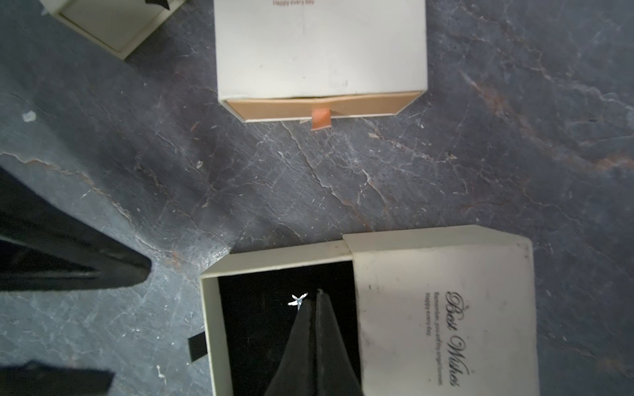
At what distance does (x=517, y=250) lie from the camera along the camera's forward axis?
3.82 inches

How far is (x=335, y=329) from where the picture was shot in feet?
0.256

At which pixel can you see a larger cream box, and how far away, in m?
[319, 51], 0.097 m

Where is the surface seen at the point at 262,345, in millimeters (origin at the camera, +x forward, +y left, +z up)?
(118, 26, -76)

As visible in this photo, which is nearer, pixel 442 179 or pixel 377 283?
pixel 377 283

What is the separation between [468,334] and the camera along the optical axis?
9.9 cm

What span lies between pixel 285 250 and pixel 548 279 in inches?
6.25

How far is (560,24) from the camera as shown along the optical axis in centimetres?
13.0

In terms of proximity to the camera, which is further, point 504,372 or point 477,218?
point 477,218

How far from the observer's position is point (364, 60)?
97 mm

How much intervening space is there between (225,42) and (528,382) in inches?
7.64

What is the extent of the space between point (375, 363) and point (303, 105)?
11.4 cm

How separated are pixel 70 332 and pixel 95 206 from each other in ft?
0.245

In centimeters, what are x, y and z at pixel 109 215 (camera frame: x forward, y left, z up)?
(13.5, 12.3, -1.3)

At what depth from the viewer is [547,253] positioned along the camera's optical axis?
0.436 feet

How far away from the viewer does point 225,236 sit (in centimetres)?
13.4

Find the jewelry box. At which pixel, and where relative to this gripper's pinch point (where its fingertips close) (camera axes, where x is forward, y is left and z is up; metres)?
(446, 309), offset (0.003, -0.059, 0.002)

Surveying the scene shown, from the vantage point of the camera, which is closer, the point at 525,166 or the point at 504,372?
the point at 504,372

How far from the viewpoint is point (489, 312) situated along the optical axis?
0.321ft
